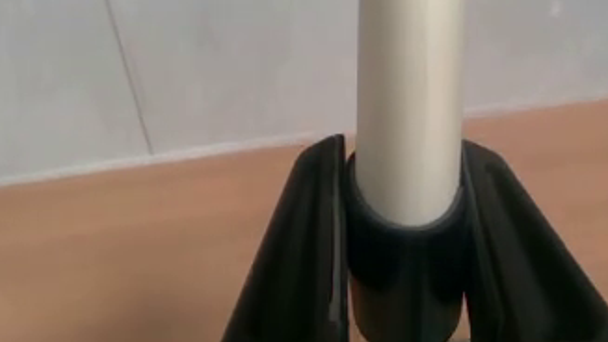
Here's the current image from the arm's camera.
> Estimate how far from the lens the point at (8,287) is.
Approximately 46.8 centimeters
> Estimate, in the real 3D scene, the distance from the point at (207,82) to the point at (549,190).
Approximately 32.3 centimeters
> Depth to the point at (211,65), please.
Approximately 54.4 centimeters
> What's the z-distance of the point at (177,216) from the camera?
Approximately 52.2 centimeters
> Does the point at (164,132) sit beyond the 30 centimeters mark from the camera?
Yes
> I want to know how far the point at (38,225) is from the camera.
Approximately 51.9 centimeters
